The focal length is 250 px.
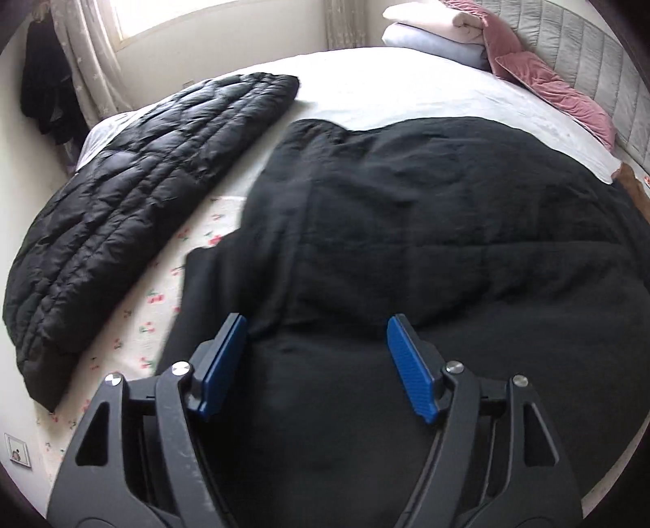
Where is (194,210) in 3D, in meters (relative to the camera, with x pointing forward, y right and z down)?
(0.225, -0.119, -0.046)

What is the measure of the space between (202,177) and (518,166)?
302mm

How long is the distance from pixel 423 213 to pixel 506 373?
4.37 inches

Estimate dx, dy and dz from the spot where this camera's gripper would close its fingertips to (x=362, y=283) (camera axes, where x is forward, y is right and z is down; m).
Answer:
(0.001, 0.026, -0.020)

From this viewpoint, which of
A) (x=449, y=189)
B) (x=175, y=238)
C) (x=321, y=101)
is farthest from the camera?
(x=321, y=101)

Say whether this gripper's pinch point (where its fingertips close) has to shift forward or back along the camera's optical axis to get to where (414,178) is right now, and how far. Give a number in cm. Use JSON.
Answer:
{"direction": "forward", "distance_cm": 4.2}

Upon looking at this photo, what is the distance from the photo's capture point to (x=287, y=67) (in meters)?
0.638

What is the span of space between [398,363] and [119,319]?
0.212m

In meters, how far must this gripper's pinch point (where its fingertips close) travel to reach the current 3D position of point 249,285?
0.040

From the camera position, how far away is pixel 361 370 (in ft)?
0.346

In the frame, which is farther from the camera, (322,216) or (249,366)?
(322,216)

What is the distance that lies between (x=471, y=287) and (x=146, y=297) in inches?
9.23

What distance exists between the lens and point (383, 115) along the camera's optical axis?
1.117 ft

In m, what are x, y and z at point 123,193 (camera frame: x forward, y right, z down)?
(0.190, -0.191, -0.063)

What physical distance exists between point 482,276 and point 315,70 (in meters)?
0.706

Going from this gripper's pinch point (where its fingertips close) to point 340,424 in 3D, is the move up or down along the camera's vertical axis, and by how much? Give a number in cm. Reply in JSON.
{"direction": "down", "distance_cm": 3.7}

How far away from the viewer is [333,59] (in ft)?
2.210

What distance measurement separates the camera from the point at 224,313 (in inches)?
4.84

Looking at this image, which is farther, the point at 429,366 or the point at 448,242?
the point at 448,242

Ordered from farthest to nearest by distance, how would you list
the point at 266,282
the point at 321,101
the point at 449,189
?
the point at 321,101 → the point at 449,189 → the point at 266,282

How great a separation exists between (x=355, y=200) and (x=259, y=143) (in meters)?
0.209

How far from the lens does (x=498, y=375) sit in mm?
88

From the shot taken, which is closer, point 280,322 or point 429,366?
point 429,366

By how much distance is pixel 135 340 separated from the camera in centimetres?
14.8

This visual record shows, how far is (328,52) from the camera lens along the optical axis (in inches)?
31.53

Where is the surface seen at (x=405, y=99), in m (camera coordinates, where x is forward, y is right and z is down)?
(0.387, 0.174, -0.300)

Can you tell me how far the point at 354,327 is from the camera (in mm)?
122
